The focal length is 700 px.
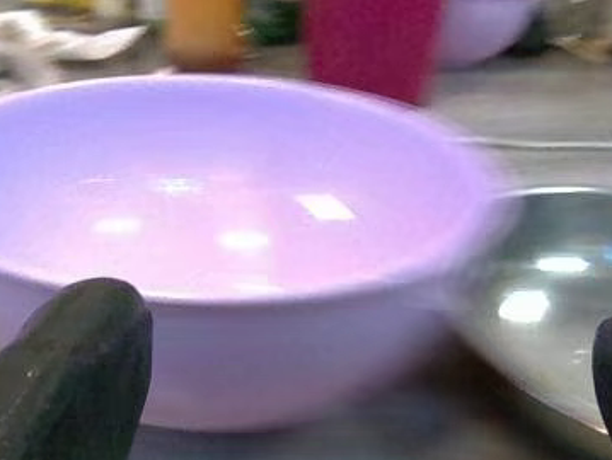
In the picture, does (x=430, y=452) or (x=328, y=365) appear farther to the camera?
(x=430, y=452)

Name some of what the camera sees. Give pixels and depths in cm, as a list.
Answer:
- lilac bowl [195,224]: 23.0 cm

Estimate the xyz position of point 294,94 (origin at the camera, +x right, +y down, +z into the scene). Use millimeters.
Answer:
(-4, -45, 237)

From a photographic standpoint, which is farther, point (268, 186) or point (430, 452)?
point (268, 186)

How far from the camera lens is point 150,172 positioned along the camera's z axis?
9.11 inches

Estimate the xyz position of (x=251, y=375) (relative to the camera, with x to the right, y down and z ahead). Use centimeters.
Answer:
(-1.1, 2.9, 13.6)

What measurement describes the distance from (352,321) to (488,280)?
0.11m

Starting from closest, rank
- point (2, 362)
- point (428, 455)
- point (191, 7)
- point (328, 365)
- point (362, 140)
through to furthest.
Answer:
1. point (2, 362)
2. point (328, 365)
3. point (428, 455)
4. point (362, 140)
5. point (191, 7)

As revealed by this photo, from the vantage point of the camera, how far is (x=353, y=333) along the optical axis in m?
0.14

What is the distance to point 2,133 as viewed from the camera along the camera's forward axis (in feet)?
0.64

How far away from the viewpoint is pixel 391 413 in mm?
190

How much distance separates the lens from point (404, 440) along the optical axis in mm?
181

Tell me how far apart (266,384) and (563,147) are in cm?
32.2

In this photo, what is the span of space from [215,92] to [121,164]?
0.04 metres

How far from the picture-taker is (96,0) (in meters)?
0.59

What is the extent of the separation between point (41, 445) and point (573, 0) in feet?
2.46

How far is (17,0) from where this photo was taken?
1.939 feet

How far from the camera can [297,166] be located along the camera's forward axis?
23.5 cm
